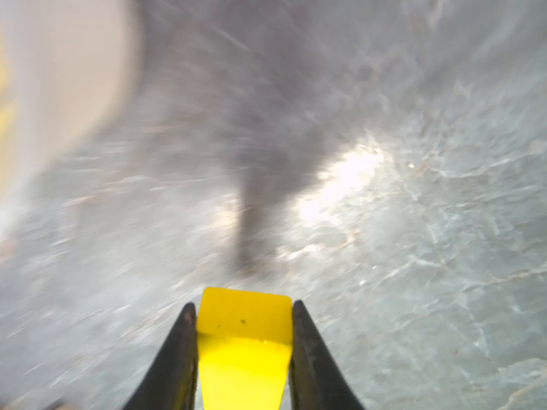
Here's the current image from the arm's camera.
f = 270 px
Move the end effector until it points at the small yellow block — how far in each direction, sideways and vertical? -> Shift 0.1 cm to the right and 1.2 cm up.
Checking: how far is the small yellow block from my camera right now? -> I'd estimate 8.3 cm.
